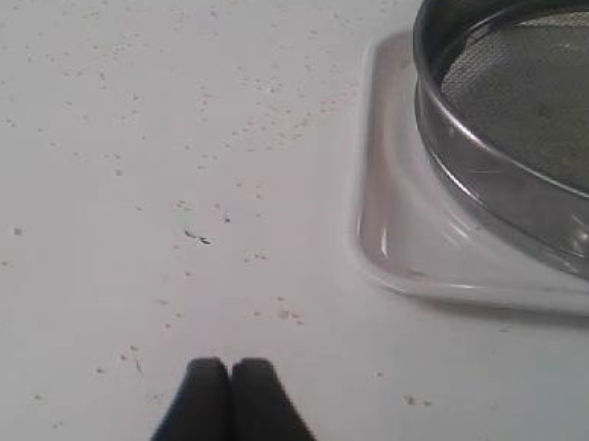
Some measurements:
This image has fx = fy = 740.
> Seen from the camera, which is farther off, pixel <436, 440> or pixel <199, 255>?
Pixel <199, 255>
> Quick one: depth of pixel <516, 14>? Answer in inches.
16.3 inches
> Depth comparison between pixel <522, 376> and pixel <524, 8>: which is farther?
Pixel <524, 8>
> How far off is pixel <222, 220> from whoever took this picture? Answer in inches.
13.2 inches
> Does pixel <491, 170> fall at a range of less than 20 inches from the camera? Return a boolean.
True
